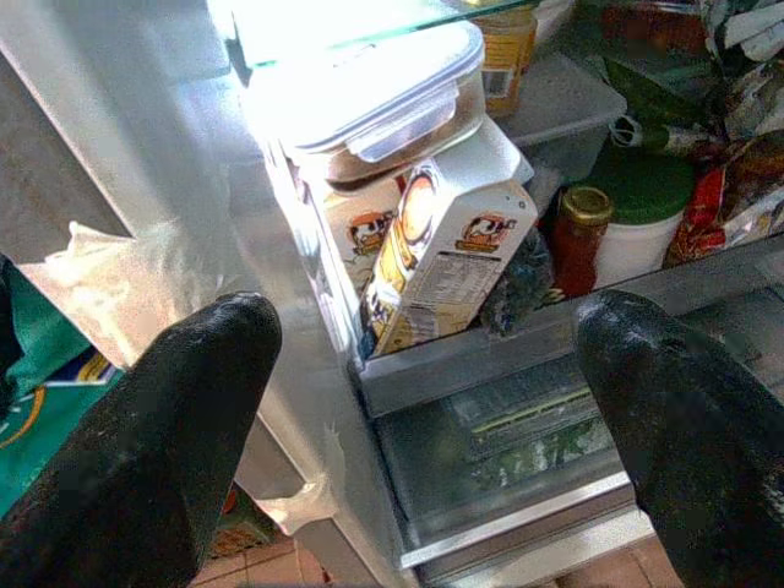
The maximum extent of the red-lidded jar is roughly 0.094 meters.
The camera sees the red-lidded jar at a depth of 0.366 meters.
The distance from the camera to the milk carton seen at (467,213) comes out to 0.311 meters.
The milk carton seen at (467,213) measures 0.087 meters across.
